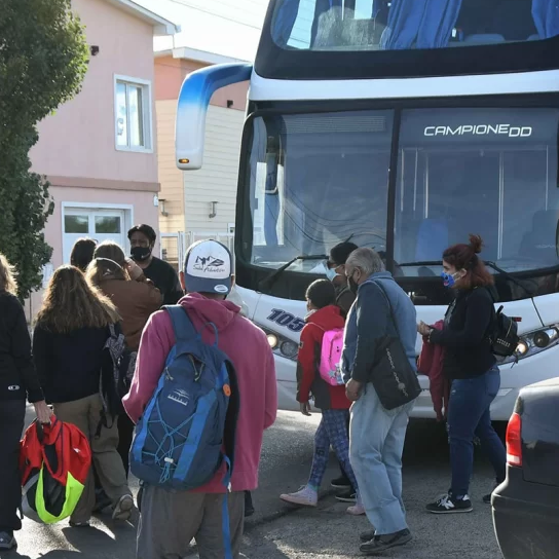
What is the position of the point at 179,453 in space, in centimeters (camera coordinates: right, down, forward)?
(-37, 65, 413)

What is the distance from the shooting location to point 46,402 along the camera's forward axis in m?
6.94

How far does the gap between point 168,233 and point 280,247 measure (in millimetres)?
21940

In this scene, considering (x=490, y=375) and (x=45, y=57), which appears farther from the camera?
(x=45, y=57)

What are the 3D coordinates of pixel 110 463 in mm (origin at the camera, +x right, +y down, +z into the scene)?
(-1057, 1153, 6969)

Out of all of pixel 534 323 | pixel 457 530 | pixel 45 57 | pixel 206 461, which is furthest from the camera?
pixel 45 57

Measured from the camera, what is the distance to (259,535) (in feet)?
22.1

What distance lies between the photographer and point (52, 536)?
6.75 meters

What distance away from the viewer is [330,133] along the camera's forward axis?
8.68m

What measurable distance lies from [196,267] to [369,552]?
248 centimetres

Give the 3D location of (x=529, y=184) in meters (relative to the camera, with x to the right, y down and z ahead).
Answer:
(1.85, -0.70, 8.20)

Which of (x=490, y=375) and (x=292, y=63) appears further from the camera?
(x=292, y=63)

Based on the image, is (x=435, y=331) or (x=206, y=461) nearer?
(x=206, y=461)

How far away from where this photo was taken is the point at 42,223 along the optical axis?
1694 centimetres

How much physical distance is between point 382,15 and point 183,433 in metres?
5.59

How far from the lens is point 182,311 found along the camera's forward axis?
4383mm

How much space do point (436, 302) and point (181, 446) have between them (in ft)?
14.5

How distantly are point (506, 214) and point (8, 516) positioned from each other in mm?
4150

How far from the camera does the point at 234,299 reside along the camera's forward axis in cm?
963

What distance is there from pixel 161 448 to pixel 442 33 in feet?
18.1

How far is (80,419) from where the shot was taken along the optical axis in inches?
271

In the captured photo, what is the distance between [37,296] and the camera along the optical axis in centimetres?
2389

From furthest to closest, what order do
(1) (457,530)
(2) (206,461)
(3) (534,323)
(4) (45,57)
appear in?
(4) (45,57)
(3) (534,323)
(1) (457,530)
(2) (206,461)
